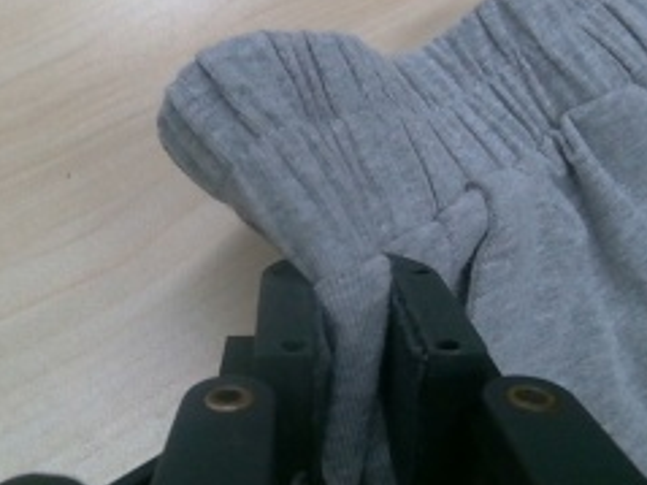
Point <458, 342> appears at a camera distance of eighty-one millimetres.
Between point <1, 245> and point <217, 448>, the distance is one hundred seventeen millimetres.
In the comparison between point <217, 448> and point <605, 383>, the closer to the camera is point <217, 448>.
